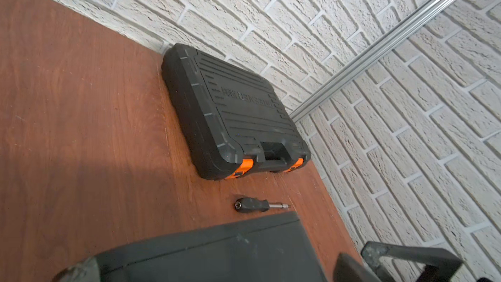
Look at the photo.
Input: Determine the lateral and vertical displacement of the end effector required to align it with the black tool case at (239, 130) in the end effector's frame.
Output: 3.9 centimeters to the right / 11.8 centimeters down
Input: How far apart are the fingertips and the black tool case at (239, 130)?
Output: 35.5 centimeters
